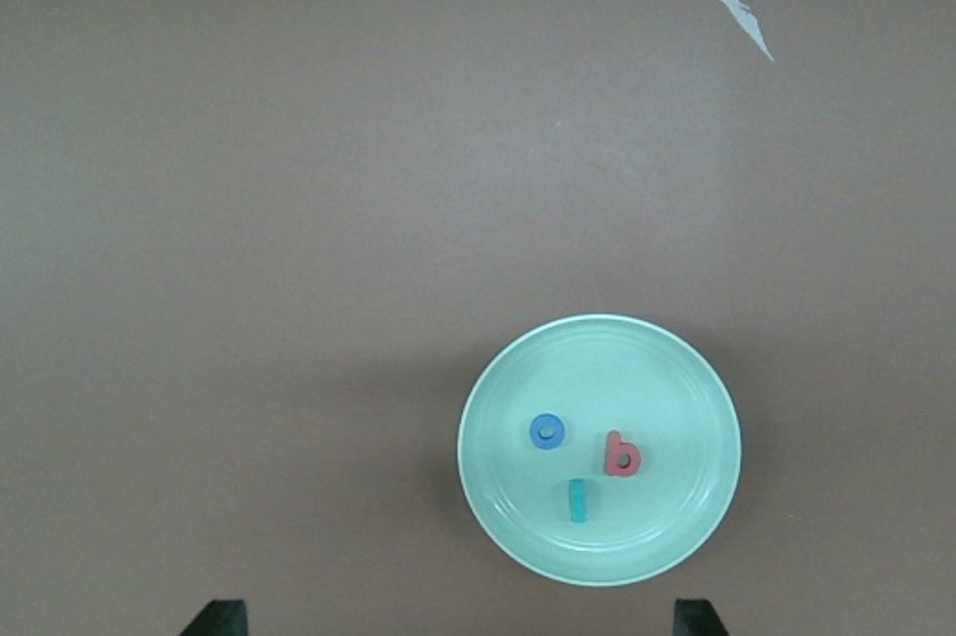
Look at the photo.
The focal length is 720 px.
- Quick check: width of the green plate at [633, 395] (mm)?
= 195
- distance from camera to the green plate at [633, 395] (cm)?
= 51.5
